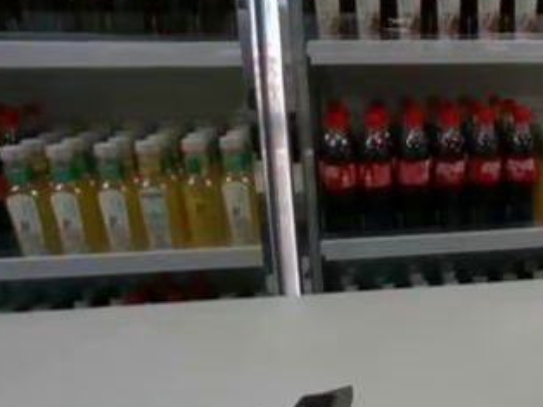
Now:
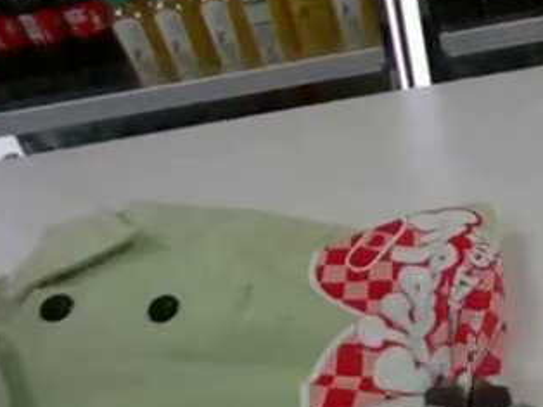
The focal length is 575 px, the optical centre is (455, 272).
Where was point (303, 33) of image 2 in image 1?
[195, 226]
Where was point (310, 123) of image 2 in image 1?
[149, 321]
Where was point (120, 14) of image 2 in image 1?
[15, 190]
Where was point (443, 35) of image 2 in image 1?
[323, 242]
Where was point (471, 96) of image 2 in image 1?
[300, 311]
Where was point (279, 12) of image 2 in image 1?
[174, 206]
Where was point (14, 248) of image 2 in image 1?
out of view
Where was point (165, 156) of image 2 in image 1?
out of view
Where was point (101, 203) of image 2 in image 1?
out of view
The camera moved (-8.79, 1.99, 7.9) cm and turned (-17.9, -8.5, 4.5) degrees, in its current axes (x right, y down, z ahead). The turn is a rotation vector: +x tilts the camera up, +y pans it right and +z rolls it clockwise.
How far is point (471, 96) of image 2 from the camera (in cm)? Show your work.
Same point in image 1: (300, 311)
Lens distortion: small
With the camera's turn undone = (300, 311) rotated by (17.9, 8.5, -4.5) degrees = (383, 139)
Parallax in x = 383 - 471 = -88 px
Pixels from centre = 383 - 455 = -72 px
Depth = (focal length · move right - pixels from centre · move ahead) / parallax = (575 · (-8.79) - (-72) · 7.9) / (-88) = (-5054.25 - (-568.8)) / (-88) = -4485.45 / (-88) = 51.0 cm
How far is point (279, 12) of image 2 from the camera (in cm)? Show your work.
Same point in image 1: (174, 206)
Lens distortion: small
With the camera's turn undone = (174, 206) rotated by (17.9, 8.5, -4.5) degrees = (244, 41)
Parallax in x = 244 - 279 = -35 px
Pixels from centre = 244 - 455 = -211 px
Depth = (focal length · move right - pixels from centre · move ahead) / parallax = (575 · (-8.79) - (-211) · 7.9) / (-35) = (-5054.25 - (-1666.9)) / (-35) = -3387.35 / (-35) = 96.8 cm
